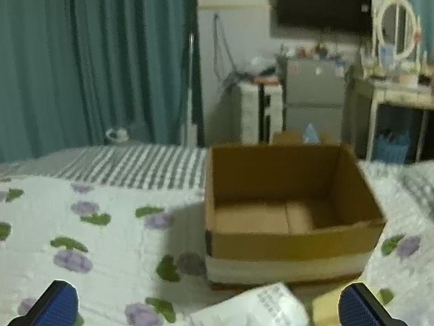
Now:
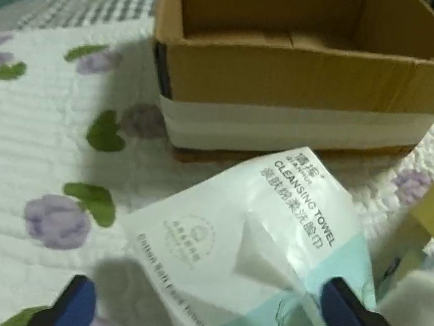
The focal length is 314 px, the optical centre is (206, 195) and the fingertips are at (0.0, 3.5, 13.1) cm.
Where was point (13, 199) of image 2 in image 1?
[116, 302]
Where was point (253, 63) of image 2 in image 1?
[254, 243]
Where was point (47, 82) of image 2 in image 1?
[126, 231]
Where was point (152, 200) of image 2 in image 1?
[196, 310]
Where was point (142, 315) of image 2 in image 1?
out of view
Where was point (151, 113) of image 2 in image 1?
[195, 259]
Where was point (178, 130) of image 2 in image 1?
[213, 273]
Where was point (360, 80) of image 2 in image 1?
[310, 244]
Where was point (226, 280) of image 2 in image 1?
out of view
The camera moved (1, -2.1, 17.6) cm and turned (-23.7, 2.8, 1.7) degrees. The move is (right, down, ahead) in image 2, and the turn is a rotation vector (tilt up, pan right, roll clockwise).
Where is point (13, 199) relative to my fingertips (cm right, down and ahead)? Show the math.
Match in image 1: (116, 302)
Lens distortion: too large to triangulate
Estimated depth: about 18.6 cm
Right of the camera: about -13.3 cm
Down from the camera: about 0.3 cm
From the fingertips = (right, down, depth) - fingertips = (-13.3, 0.3, 18.6) - (0.0, 3.5, 13.1) = (-13.3, -3.2, 5.5) cm
Between the fingers? no
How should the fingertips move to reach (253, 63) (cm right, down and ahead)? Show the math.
Match in image 1: (254, 243)
Lens distortion: too large to triangulate
Estimated depth: about 15.3 cm
Right of the camera: about 2.5 cm
Down from the camera: about -6.9 cm
From the fingertips = (right, down, depth) - fingertips = (2.5, -6.9, 15.3) - (0.0, 3.5, 13.1) = (2.5, -10.4, 2.2) cm
Between the fingers? no
